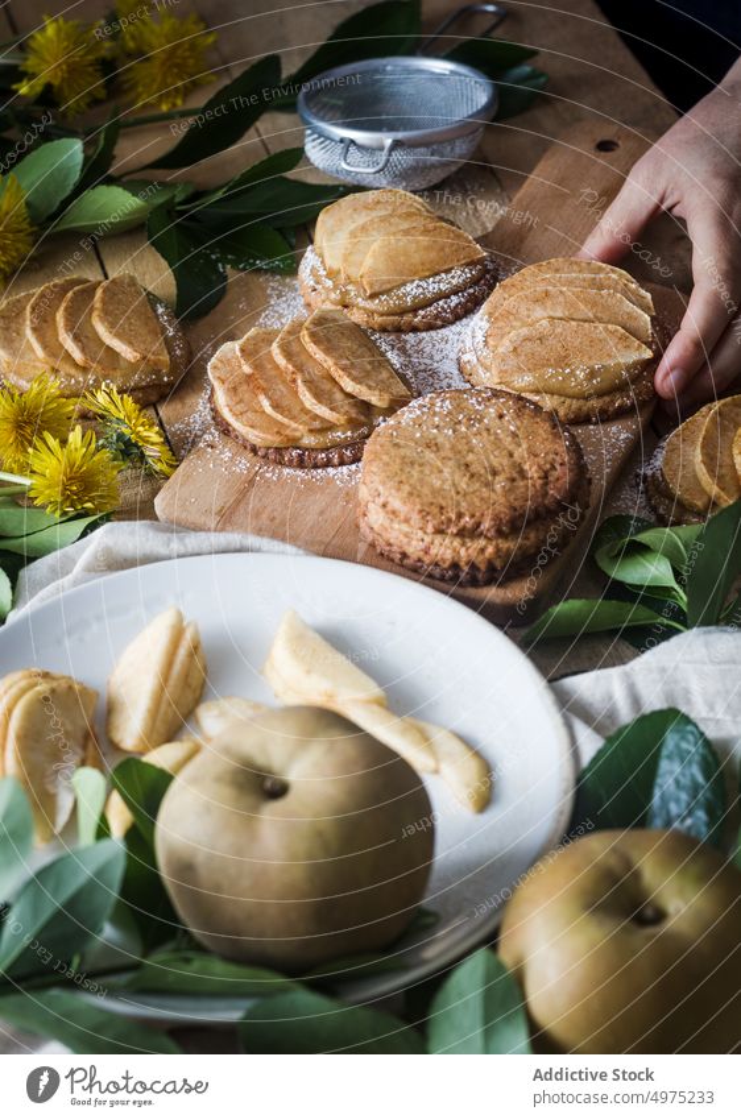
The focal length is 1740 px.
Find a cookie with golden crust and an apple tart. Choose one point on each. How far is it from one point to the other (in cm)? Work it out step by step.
Cookie with golden crust: at (470, 487), depth ~ 62.5 cm
Apple tart: at (303, 390), depth ~ 68.0 cm
Difference across the image ~ 7.4 cm
Depth difference = 68.0 - 62.5 = 5.5 cm
Total distance = sqrt(difference across the image**2 + depth difference**2) = sqrt(7.4**2 + 5.5**2) = 9.2 cm
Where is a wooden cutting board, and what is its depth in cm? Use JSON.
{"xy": [334, 494], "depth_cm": 66.7}
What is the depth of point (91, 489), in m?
0.644
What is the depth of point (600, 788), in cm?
50.2
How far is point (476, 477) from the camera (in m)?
0.628
